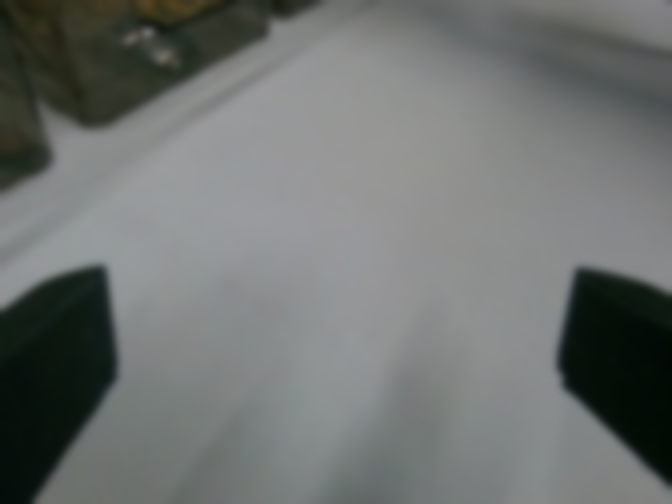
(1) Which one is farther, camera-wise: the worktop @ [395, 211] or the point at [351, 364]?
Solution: worktop @ [395, 211]
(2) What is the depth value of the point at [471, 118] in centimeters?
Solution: 26.7
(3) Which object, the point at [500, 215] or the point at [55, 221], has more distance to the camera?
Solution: point at [500, 215]
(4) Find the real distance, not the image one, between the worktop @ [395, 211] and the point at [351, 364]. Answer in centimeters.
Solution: 7.9
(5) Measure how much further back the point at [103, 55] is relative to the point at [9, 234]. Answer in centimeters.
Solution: 3.0
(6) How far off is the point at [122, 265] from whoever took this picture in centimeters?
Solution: 16.0
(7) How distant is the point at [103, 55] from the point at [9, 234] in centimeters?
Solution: 8.7
